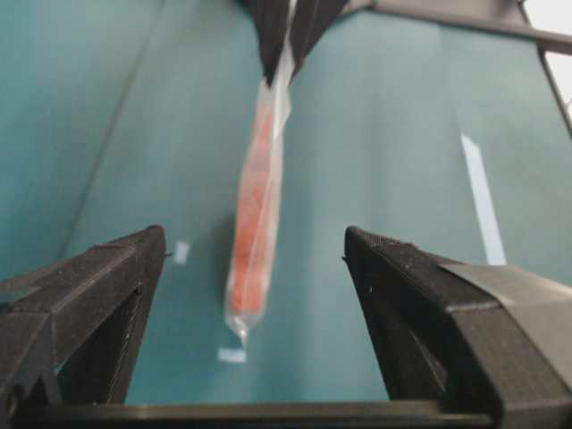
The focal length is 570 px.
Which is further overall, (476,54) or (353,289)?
(476,54)

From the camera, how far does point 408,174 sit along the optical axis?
1.697ft

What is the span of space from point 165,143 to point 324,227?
0.16 metres

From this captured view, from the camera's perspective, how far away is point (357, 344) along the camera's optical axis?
397 mm

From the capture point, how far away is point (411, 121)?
0.57m

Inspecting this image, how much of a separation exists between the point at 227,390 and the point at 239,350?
0.03 metres

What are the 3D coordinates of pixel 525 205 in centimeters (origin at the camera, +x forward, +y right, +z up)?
(51.2, 22.6, 0.5)

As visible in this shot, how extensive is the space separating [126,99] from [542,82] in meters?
0.47

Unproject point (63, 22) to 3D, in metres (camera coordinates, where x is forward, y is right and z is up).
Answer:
(0.614, -0.229, 0.203)

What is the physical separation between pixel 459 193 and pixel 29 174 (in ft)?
1.21

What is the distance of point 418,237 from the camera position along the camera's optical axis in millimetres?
468

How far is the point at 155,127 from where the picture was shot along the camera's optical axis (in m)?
0.52

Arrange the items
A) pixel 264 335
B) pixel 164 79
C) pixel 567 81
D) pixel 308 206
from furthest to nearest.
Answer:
pixel 567 81, pixel 164 79, pixel 308 206, pixel 264 335

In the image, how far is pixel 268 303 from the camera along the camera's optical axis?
16.11 inches

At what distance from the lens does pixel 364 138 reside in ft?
1.78

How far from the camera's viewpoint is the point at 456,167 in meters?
0.53

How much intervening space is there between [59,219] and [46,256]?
0.04m

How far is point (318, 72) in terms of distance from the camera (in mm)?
607

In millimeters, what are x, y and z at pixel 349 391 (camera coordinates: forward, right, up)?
(373, 48, -119)

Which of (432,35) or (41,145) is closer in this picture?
(41,145)

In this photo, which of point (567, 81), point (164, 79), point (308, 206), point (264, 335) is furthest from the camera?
point (567, 81)

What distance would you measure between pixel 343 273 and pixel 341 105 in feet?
0.68

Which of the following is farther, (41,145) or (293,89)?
(293,89)
